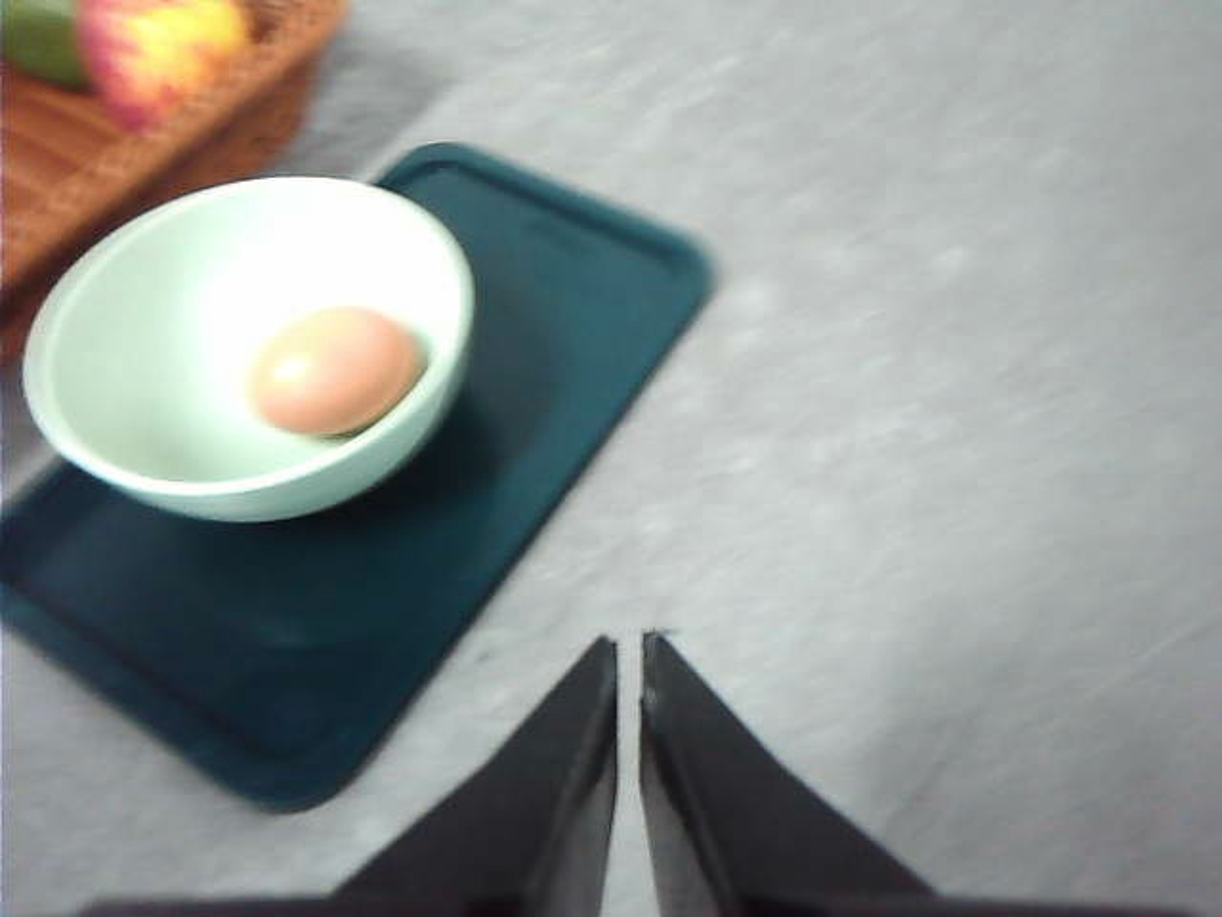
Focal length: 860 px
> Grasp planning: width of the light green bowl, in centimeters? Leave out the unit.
13.2
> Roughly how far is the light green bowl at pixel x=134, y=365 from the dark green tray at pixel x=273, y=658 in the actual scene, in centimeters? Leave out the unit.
10.9
